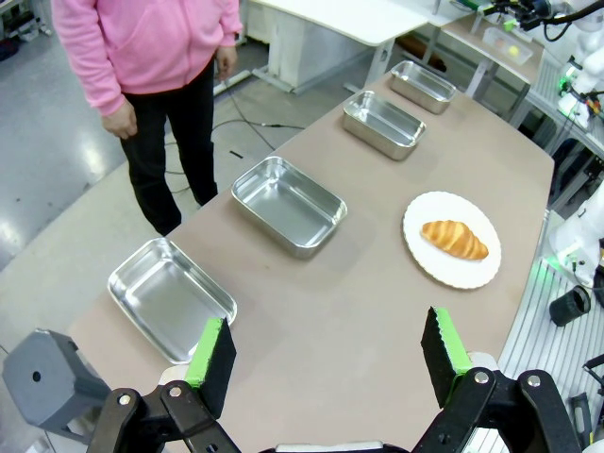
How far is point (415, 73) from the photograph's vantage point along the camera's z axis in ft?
2.997

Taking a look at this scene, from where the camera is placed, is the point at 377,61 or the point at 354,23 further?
the point at 377,61

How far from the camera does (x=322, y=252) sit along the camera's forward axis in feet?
1.961

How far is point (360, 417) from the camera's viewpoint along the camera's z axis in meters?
0.454

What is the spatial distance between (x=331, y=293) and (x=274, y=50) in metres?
2.041

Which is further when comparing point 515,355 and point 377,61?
point 377,61

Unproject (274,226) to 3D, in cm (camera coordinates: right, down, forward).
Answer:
(-4.5, -0.9, 54.9)

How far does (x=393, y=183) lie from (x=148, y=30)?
64.6 cm

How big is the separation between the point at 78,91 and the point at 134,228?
1.481 metres

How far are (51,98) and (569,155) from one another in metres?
3.980

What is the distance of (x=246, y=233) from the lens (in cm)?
59.4

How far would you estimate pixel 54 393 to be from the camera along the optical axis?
0.729m

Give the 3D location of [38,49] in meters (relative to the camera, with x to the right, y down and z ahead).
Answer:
(-2.744, -1.894, 2.409)

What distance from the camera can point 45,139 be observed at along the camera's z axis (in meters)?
1.782

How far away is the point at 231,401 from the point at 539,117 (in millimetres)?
2851

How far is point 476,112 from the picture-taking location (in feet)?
3.034

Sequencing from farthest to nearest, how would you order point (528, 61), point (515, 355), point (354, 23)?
point (528, 61), point (354, 23), point (515, 355)

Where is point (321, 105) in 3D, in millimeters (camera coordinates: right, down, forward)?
(131, -860, 2221)

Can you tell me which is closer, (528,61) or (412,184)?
(412,184)

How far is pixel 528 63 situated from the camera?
1.423m

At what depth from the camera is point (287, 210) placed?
625 mm

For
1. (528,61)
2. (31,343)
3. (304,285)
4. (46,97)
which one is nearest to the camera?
(304,285)

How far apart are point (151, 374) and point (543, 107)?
6.277 ft
